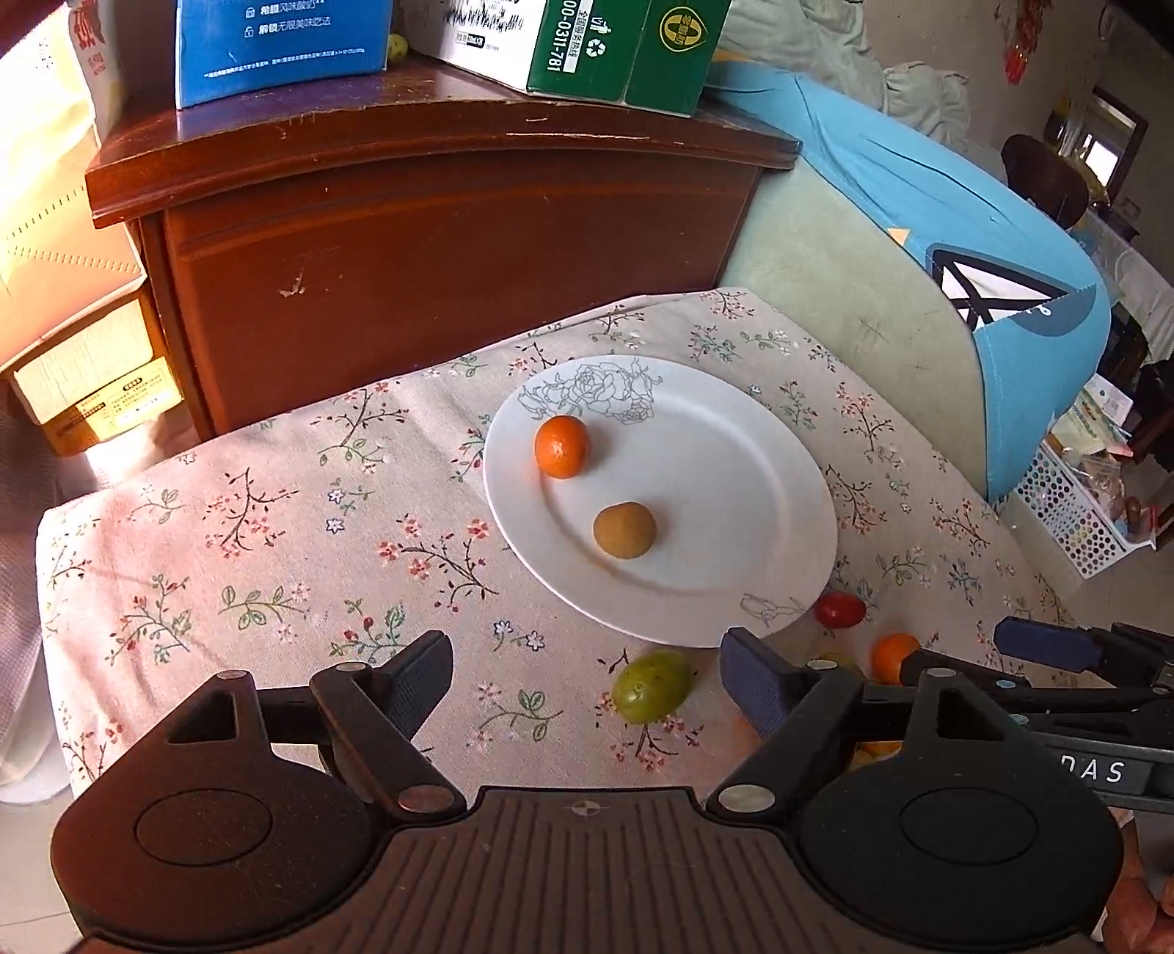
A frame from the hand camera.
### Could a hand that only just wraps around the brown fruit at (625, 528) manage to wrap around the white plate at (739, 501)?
No.

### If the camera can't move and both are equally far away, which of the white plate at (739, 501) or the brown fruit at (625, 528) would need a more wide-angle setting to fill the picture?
The white plate.

